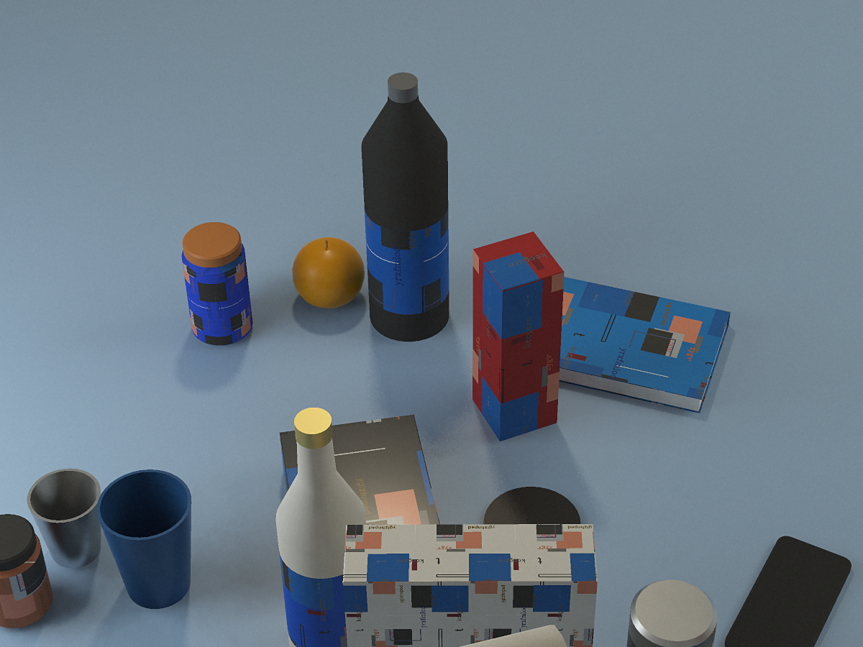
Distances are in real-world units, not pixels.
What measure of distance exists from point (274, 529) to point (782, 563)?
489mm

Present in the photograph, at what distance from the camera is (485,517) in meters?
1.737

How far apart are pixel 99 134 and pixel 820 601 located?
1084mm

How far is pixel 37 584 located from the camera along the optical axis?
5.327ft

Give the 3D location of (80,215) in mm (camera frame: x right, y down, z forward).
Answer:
(-415, -128, 2101)

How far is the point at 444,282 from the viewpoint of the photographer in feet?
6.251

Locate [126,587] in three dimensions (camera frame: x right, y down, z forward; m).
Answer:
(-0.286, 0.247, 1.663)

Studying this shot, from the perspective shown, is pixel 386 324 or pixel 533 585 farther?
pixel 386 324

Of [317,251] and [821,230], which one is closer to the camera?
[317,251]

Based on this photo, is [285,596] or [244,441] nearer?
[285,596]

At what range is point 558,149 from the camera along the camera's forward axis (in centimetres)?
218.5

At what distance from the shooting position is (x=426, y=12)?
2.417 metres

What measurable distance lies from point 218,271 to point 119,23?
0.685 meters

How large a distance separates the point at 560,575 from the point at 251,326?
0.728 meters

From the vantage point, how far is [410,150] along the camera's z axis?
1.770 m

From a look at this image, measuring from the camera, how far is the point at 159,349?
1.928m

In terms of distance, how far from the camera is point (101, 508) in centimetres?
161.3

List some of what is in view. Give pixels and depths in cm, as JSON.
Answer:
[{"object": "book", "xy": [639, 344], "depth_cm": 189.2}, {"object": "cup", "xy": [147, 515], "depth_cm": 166.9}]
